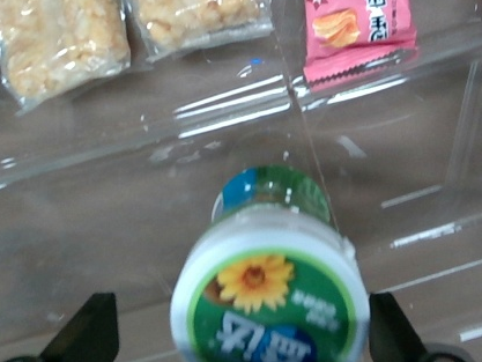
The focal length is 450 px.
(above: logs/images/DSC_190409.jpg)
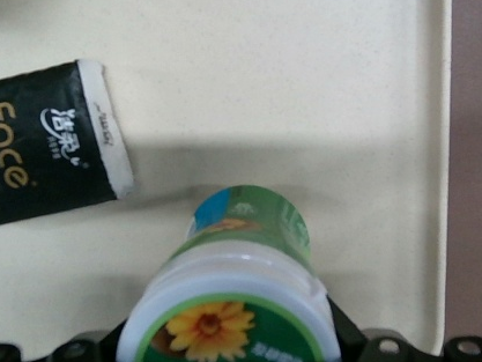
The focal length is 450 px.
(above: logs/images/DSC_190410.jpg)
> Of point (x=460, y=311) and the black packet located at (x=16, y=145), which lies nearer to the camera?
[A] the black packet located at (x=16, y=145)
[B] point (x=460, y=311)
[A] the black packet located at (x=16, y=145)
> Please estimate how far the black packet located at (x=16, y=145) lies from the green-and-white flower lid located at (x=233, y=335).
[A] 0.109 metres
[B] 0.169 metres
[A] 0.109 metres
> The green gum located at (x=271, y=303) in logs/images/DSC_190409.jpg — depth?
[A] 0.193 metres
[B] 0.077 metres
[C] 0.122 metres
[C] 0.122 metres
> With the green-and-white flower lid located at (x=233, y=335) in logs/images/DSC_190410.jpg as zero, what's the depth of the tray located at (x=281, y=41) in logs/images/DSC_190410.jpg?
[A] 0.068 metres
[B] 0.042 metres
[A] 0.068 metres
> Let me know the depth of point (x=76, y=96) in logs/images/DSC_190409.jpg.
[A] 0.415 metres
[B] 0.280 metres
[B] 0.280 metres
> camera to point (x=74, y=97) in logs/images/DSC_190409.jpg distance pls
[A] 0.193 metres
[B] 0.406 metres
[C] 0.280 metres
[C] 0.280 metres
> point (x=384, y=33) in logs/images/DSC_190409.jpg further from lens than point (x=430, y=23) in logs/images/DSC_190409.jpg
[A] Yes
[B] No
[B] No
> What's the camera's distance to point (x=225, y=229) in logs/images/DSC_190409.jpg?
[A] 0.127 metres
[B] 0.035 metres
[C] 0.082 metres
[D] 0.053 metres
[A] 0.127 metres
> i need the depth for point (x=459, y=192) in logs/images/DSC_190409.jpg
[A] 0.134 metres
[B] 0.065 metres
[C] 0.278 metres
[C] 0.278 metres
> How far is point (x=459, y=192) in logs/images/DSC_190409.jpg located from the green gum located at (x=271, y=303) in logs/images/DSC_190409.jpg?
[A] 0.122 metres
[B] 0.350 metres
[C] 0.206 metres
[C] 0.206 metres
